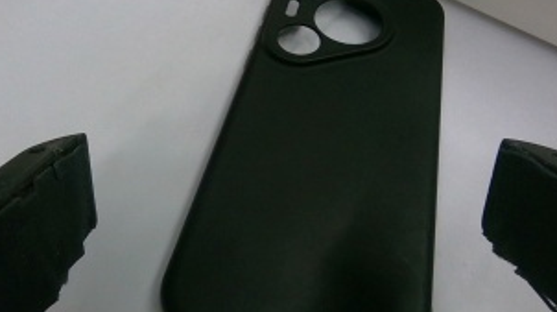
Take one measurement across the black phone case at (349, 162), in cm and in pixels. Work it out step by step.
True size ≈ 7.6 cm
Opposite edges: (213, 156), (436, 167)
Apparent size = √((436 - 213)² + (167 - 156)²) = 223 px
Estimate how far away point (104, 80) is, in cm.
16.2
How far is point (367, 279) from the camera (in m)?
0.116
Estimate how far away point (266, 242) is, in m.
0.120
